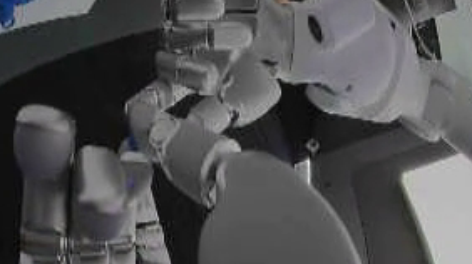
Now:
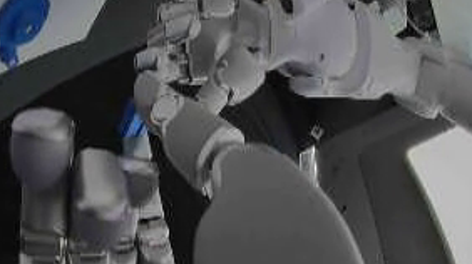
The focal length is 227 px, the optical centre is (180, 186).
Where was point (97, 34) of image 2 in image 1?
[101, 9]
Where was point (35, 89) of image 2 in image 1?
[32, 59]
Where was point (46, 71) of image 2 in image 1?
[44, 40]
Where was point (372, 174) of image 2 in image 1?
[364, 194]
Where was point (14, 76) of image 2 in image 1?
[9, 40]
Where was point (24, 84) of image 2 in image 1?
[19, 51]
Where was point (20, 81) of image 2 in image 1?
[16, 47]
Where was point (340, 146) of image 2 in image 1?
[334, 162]
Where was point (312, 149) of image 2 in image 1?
[307, 161]
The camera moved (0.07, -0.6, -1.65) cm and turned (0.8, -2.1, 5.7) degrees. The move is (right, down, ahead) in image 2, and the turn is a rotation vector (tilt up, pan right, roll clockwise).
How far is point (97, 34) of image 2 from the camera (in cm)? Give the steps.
Match in image 1: (101, 9)
Lens distortion: too large to triangulate
Depth ~ 37.2 cm
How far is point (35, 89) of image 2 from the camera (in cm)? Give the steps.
Match in image 1: (32, 59)
Lens distortion: too large to triangulate
Depth ~ 34.4 cm
